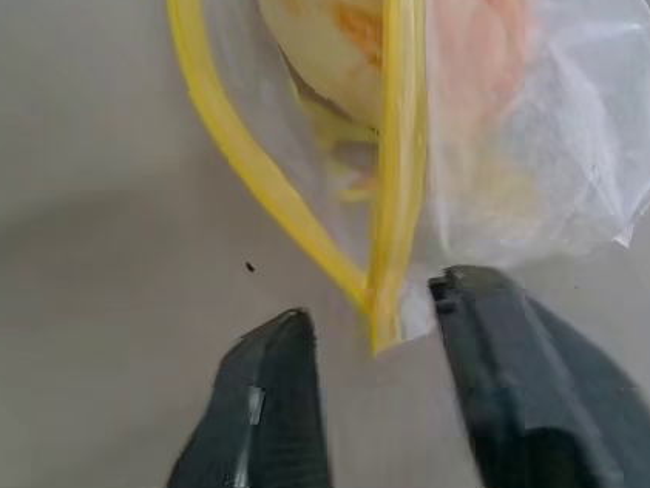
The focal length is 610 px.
<question>How far from the surface at <479, 301> is the surface at <312, 91> in centimetres? Leave out the unit.</question>
<answer>8</answer>
<question>The surface at <502, 342> is how far from the camera in centimetres? Leave out the unit.</question>
<answer>7</answer>
<question>i need the depth for the surface at <479, 317>
Use centimetres. Leave out the unit.</question>
<answer>7</answer>
